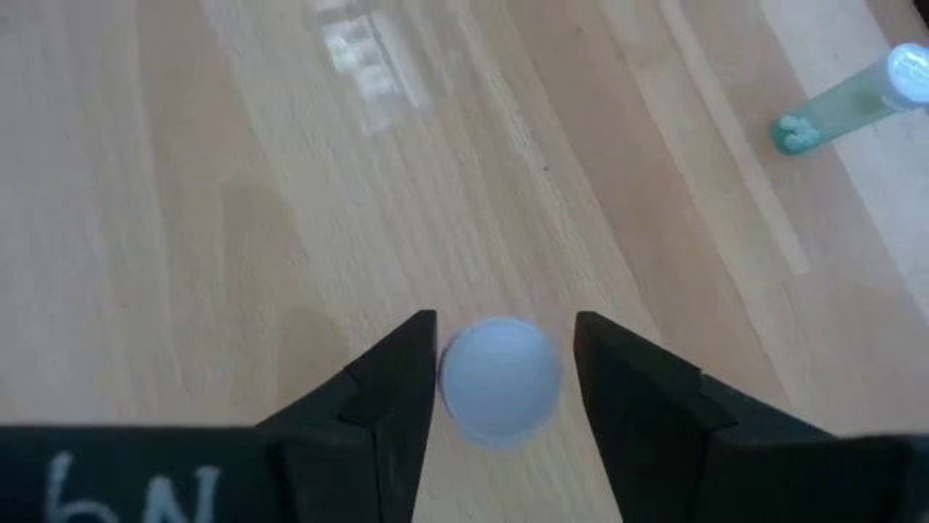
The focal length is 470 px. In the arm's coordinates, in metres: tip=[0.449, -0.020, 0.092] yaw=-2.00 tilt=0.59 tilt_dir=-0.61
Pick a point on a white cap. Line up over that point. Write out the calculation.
White cap: pixel (498, 372)
Spot straight below the gripper: (509, 339)
Error right in the picture ≈ -0.004 m
Error up in the picture ≈ -0.007 m
Picture right, in the arm's axes = (cos(yaw), sin(yaw)) = (cos(-2.00), sin(-2.00)) = (-0.416, -0.909)
Picture up, in the arm's axes = (-sin(yaw), cos(yaw)) = (0.909, -0.416)
Move = error right × picture right + error up × picture up = -0.004 × (-0.416, -0.909) + (-0.007) × (0.909, -0.416) = (-0.005, 0.007) m
New position = tip + move = (0.449, -0.020) + (-0.005, 0.007) = (0.444, -0.013) m
Distance to move = √((-0.005)² + 0.007²) = 0.009 m
Lined up before moving (within 0.02 m)? 0.009 < 0.02, so yes
